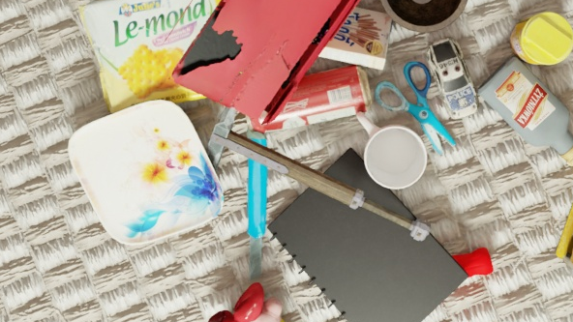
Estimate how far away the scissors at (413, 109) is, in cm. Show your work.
Edges: (403, 71), (456, 145)
True span across the view ≈ 12.5 cm
Span in the image = √((456 − 403)² + (145 − 71)²) = 91 px
Focal length ≈ 890 px
Depth = focal length × true span ÷ span in the image = 890 × 12.5 ÷ 91 = 122.3 cm
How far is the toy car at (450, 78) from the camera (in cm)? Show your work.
Edges: (438, 40), (466, 116)
True span across the view ≈ 11.1 cm
Span in the image = √((466 − 438)² + (116 − 40)²) = 81 px
Depth = focal length × true span ÷ span in the image = 890 × 11.1 ÷ 81 = 122.0 cm
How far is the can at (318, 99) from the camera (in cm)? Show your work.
Edges: (249, 120), (371, 94)
True span across the view ≈ 16.9 cm
Span in the image = √((371 − 249)² + (120 − 94)²) = 125 px
Depth = focal length × true span ÷ span in the image = 890 × 16.9 ÷ 125 = 120.3 cm
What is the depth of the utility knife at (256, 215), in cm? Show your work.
Edges: (258, 132), (255, 281)
True span across the view ≈ 20.6 cm
Span in the image = √((258 − 255)² + (281 − 132)²) = 149 px
Depth = focal length × true span ÷ span in the image = 890 × 20.6 ÷ 149 = 123.0 cm
